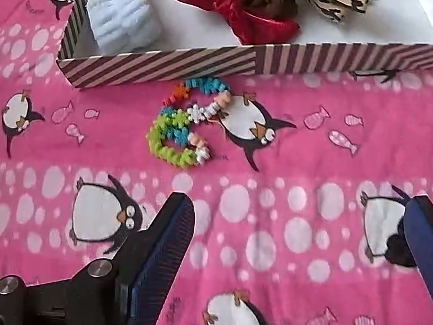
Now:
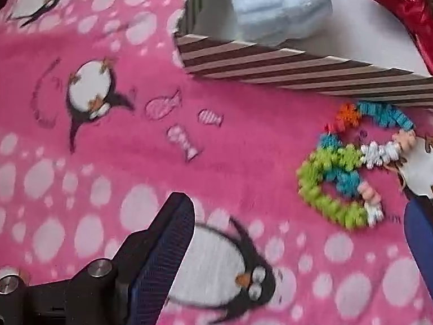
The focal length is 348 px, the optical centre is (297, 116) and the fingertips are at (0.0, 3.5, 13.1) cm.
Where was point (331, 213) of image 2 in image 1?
[168, 158]
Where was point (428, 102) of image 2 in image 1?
[236, 68]
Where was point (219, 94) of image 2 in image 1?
[97, 97]
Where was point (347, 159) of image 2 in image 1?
[178, 120]
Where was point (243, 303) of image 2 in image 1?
[123, 233]
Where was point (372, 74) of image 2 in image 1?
[180, 57]
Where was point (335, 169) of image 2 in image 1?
[170, 128]
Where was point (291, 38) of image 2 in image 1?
[136, 47]
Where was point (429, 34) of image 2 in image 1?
[238, 18]
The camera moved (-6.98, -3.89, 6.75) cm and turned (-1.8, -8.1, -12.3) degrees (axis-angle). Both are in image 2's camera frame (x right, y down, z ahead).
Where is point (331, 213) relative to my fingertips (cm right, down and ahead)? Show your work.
Same point in image 1: (168, 158)
Lens distortion: too large to triangulate
Depth ~ 15.4 cm
Right of the camera = (x - centre x) * depth / focal length = (331 - 297) * 15.4 / 348 = 1.5 cm
Down from the camera = (y - centre y) * depth / focal length = (213 - 116) * 15.4 / 348 = 4.3 cm
Offset = (right, down, depth) - fingertips = (1.5, 4.3, 15.4) - (0.0, 3.5, 13.1) = (1.5, 0.8, 2.3) cm
Between the fingers? no
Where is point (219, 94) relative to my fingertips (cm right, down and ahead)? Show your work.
Same point in image 1: (97, 97)
Lens distortion: too large to triangulate
Depth ~ 18.3 cm
Right of the camera = (x - centre x) * depth / focal length = (219 - 297) * 18.3 / 348 = -4.1 cm
Down from the camera = (y - centre y) * depth / focal length = (94 - 116) * 18.3 / 348 = -1.2 cm
Offset = (right, down, depth) - fingertips = (-4.1, -1.2, 18.3) - (0.0, 3.5, 13.1) = (-4.1, -4.7, 5.2) cm
Between the fingers? no
